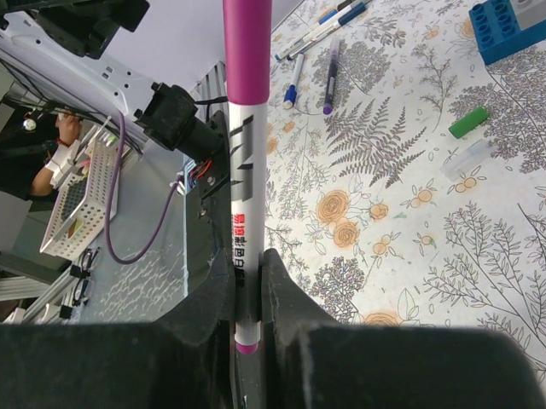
How far away from the viewer does the magenta pen cap sit, in inches? Just the number.
Answer:
3.4
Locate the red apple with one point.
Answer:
No red apple in view.
At which pixel can you see the blue-and-grey block, and how far away, in inches?
Answer:
521,19, 12.4 in
